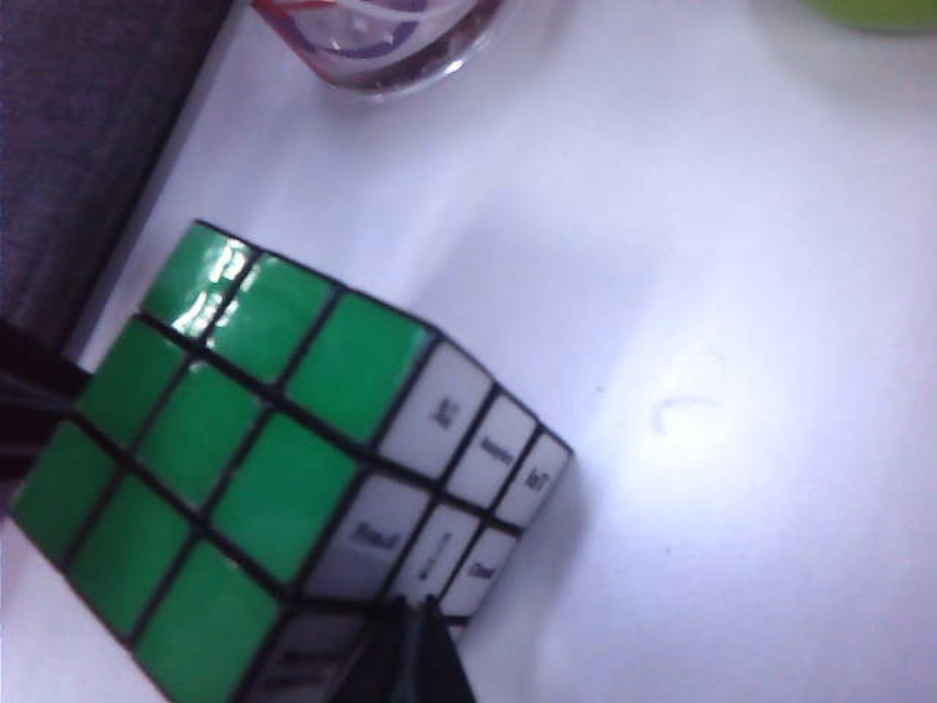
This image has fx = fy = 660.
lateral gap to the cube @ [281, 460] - 0.6 in left
